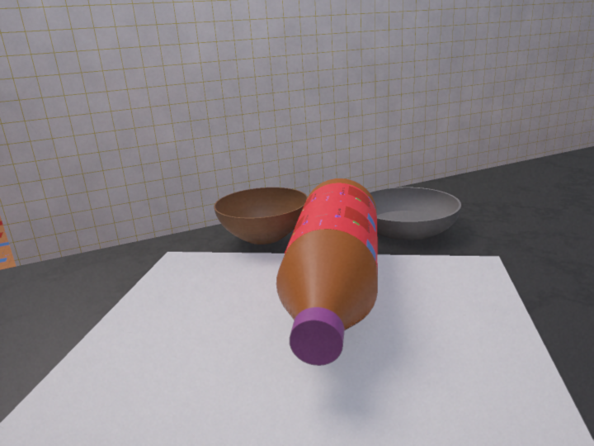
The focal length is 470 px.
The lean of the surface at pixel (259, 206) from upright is 34°.
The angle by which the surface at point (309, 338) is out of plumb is 0°.
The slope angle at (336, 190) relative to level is 0°.
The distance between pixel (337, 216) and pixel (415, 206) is 21.6 cm.
